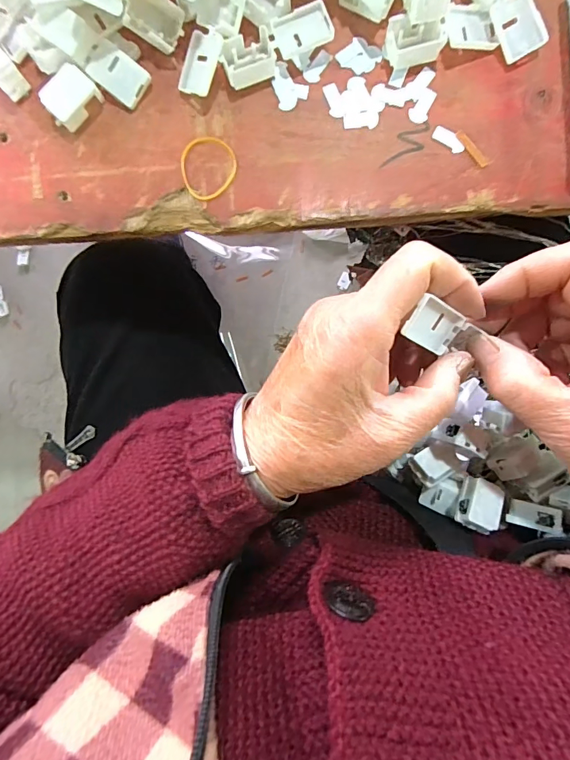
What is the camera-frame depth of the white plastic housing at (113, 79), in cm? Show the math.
Edge pixels: (91, 51), (143, 95)
Physical span across the view ≈ 3.5 cm
Apparent span = √((143 - 91)² + (95 - 51)²) = 68 px
Focal length ≈ 420 px
Depth = focal length · physical span / apparent span = 420 · 3.5 / 68 = 21.6 cm
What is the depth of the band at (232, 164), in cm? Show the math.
Edge pixels: (208, 136), (208, 202)
Physical span across the view ≈ 3.4 cm
Apparent span = 202 - 136 = 66 px
Depth = focal length · physical span / apparent span = 420 · 3.4 / 66 = 21.6 cm
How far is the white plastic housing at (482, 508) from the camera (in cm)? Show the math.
Edge pixels: (483, 478), (472, 530)
Physical span across the view ≈ 2.9 cm
Apparent span = √((483 - 472)² + (530 - 478)²) = 53 px
Depth = focal length · physical span / apparent span = 420 · 2.9 / 53 = 23.0 cm
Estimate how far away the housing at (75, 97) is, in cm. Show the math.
Edge pixels: (93, 82), (56, 123)
Physical span across the view ≈ 2.8 cm
Apparent span = √((93 - 56)² + (123 - 82)²) = 55 px
Depth = focal length · physical span / apparent span = 420 · 2.8 / 55 = 21.4 cm
